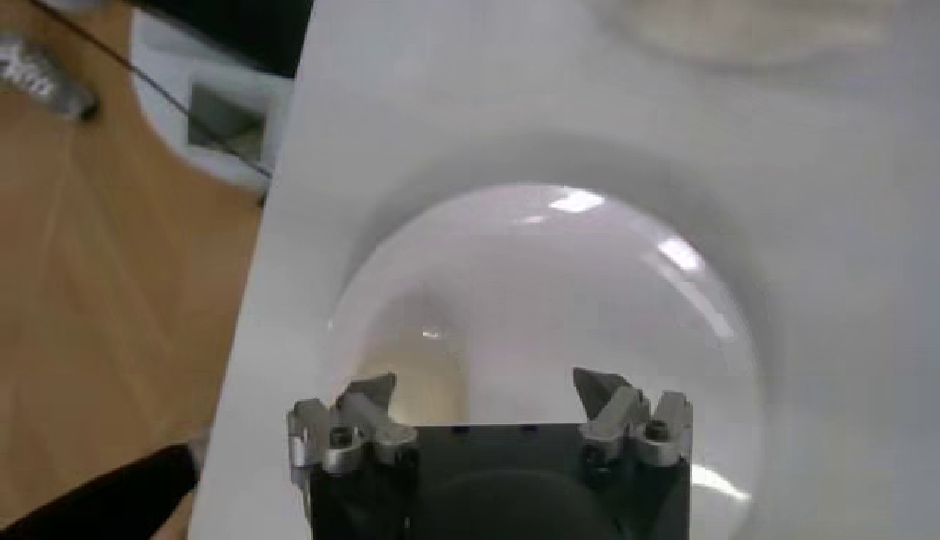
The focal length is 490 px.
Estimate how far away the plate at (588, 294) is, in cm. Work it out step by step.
Physical size ≈ 30.2 cm
Edges: (367, 260), (759, 409)
Size in pixels = √((759 - 367)² + (409 - 260)²) = 419 px
Depth = focal length · physical size / size in pixels = 490 · 30.2 / 419 = 35.3 cm
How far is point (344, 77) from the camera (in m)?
0.387
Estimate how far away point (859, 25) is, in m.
0.350
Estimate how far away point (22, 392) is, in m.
1.292
